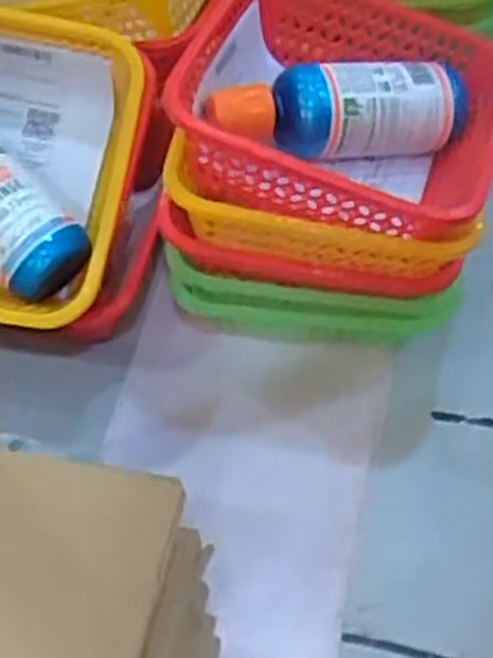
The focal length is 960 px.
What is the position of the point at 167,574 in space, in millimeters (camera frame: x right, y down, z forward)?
(-42, 131, 542)

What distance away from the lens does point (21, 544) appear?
1.763 feet

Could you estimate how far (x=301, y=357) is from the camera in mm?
801

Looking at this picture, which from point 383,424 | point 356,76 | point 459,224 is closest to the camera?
point 459,224

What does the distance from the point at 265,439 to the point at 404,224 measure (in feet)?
0.74

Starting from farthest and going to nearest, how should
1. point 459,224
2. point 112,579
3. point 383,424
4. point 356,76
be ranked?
1. point 383,424
2. point 356,76
3. point 459,224
4. point 112,579

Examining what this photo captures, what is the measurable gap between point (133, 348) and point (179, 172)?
178mm

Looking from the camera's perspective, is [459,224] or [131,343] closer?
[459,224]

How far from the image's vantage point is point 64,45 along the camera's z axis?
716 millimetres

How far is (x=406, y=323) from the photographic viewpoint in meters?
0.73

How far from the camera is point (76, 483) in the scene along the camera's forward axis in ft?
1.82

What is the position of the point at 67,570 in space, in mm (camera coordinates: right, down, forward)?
(-93, 126, 533)

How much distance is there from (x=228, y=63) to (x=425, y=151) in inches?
6.56

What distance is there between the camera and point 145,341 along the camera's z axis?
0.81 metres

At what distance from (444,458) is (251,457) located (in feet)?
0.49

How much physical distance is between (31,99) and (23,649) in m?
0.43

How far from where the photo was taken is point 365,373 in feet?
2.60

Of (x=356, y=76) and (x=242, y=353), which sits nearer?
(x=356, y=76)

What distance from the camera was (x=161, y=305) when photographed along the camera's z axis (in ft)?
2.64

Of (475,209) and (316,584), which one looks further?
(316,584)

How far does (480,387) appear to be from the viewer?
2.565 feet

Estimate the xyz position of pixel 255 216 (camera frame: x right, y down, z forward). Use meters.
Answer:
(0.006, -0.075, 0.642)

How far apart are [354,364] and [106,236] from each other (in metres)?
0.23
